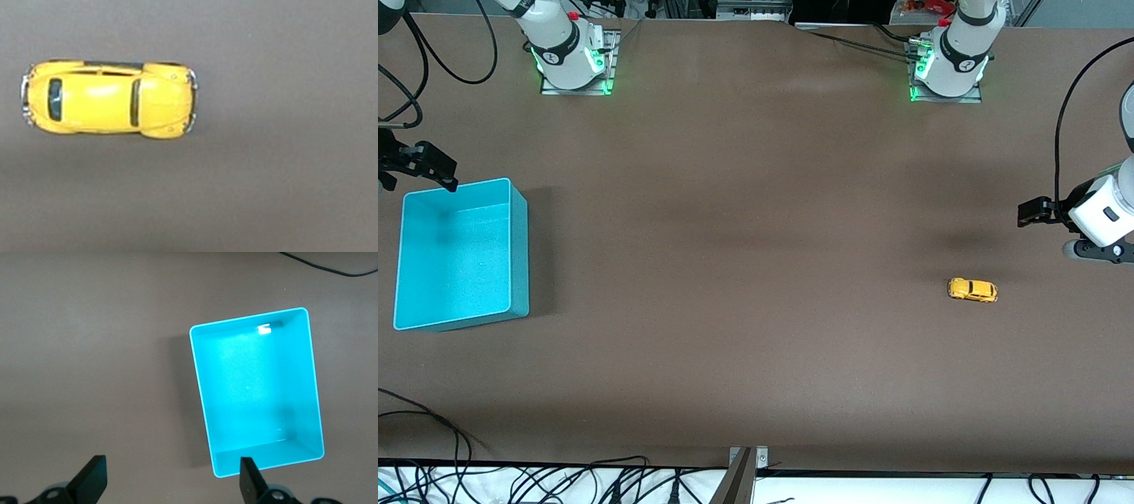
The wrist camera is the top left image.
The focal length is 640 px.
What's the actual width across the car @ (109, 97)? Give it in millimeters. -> 42
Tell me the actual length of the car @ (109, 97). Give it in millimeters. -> 108
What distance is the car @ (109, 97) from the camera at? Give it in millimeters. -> 382
